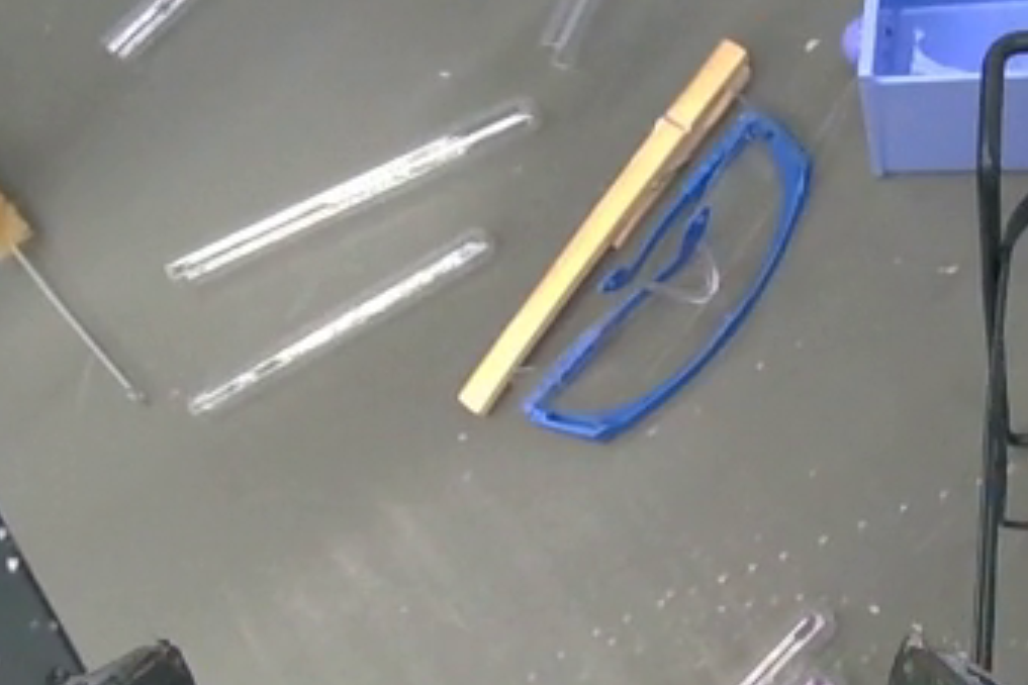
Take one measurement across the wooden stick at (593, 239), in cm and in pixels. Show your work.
Physical size: about 17.6 cm
Opposite edges: (465, 401), (745, 51)
Size in pixels = sqrt((745 - 465)^2 + (401 - 51)^2) = 448 px
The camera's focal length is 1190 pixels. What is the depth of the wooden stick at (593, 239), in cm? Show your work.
Distance = focal length * physical size / size in pixels = 1190 * 17.6 / 448 = 46.8 cm
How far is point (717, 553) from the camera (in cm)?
44.3
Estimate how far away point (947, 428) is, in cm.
42.9
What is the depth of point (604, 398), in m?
0.47
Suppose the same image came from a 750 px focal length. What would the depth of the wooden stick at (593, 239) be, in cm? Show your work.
Distance = focal length * physical size / size in pixels = 750 * 17.6 / 448 = 29.5 cm
